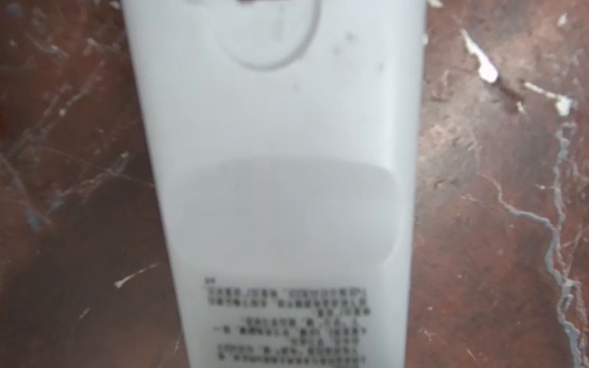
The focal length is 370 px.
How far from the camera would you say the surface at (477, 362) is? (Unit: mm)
Its depth is about 121 millimeters.
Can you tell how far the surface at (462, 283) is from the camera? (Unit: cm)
Its depth is about 10.7 centimeters.
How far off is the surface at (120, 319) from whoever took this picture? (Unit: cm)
Somewhere near 10.7 centimeters.
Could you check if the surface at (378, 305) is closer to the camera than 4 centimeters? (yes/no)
no
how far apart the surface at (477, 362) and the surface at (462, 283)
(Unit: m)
Roughly 0.033 meters.
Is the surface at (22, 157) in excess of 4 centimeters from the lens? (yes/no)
yes
